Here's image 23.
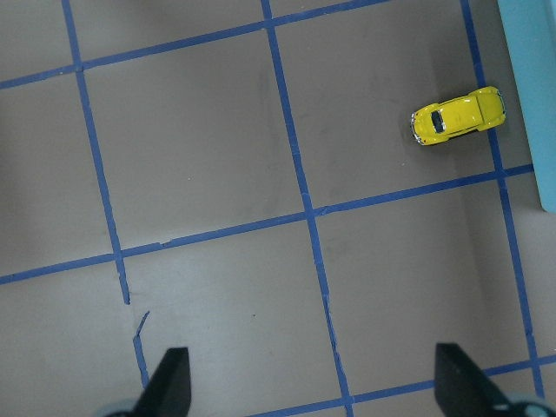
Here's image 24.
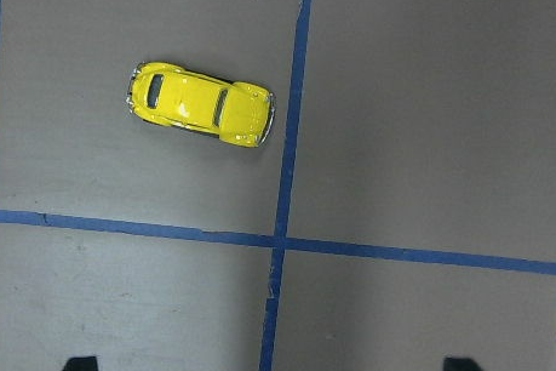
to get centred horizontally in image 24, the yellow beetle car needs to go right.
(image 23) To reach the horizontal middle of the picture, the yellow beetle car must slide left.
